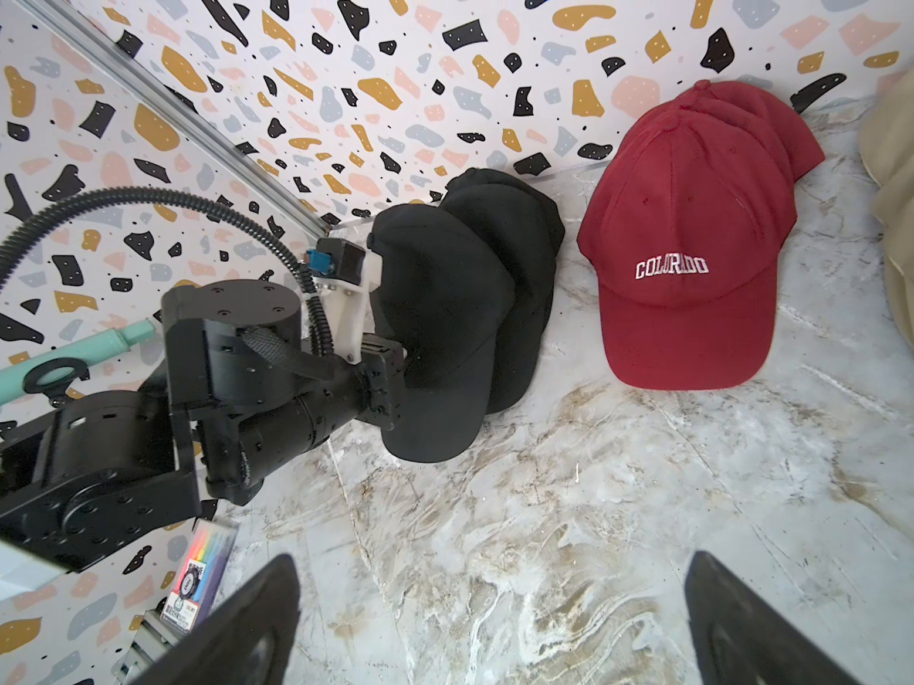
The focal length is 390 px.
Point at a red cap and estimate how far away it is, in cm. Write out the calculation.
Position in the image: (687, 226)
Edges: (647, 387), (733, 83)
Size in the image = √((733 - 647)² + (387 - 83)²) = 316 px
True size ≈ 31.0 cm
Distance = focal length · true size / size in the image = 390 · 31.0 / 316 = 38.3 cm
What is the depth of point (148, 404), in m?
0.241
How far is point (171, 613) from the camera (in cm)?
60.3
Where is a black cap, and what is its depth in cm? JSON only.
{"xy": [444, 294], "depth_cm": 41.6}
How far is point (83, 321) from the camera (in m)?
0.596
